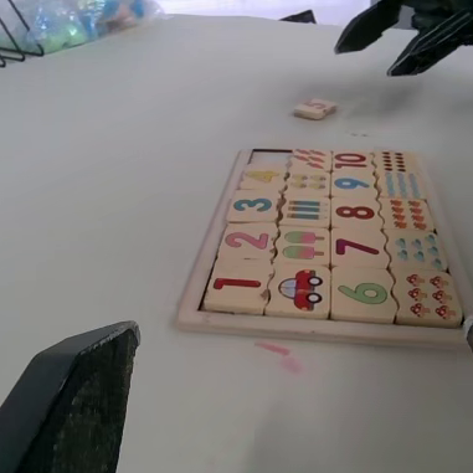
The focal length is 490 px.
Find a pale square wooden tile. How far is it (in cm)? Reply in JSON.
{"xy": [301, 245], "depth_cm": 25.1}
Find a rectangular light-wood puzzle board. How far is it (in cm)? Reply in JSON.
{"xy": [328, 245], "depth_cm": 25.1}
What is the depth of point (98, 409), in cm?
7.7
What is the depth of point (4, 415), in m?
0.06
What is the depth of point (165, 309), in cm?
21.6
